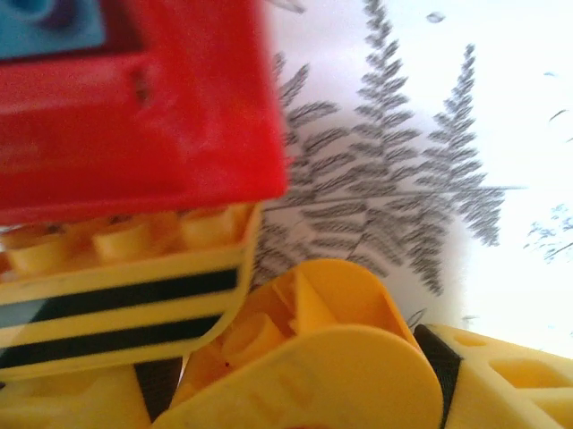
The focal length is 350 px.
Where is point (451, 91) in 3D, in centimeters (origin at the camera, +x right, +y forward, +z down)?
(3.7, 8.0, -2.9)

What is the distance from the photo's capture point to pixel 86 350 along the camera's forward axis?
6.1 cm

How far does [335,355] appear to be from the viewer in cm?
6.0

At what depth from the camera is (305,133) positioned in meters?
0.08

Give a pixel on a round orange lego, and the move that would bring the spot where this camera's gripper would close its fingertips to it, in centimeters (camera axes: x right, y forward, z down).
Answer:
(304, 349), offset (0.1, -3.4, -1.1)

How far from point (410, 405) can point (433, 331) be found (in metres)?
0.02

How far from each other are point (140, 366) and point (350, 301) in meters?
0.05

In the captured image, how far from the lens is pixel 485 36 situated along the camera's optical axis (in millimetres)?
77

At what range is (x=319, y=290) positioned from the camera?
0.08m

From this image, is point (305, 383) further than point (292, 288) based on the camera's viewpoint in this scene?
No

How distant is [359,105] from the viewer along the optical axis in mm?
81

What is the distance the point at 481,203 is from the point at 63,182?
89 millimetres

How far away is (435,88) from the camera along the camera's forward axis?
0.262 feet

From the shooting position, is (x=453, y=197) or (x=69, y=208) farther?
(x=453, y=197)

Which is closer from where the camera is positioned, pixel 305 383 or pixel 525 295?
pixel 305 383

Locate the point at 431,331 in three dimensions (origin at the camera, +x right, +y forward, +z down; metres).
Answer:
(0.034, 0.083, 0.028)

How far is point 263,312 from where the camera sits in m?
0.08

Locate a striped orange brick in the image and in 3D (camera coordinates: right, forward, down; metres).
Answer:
(117, 286), at (-0.028, 0.057, 0.012)

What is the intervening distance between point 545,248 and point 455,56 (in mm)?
55
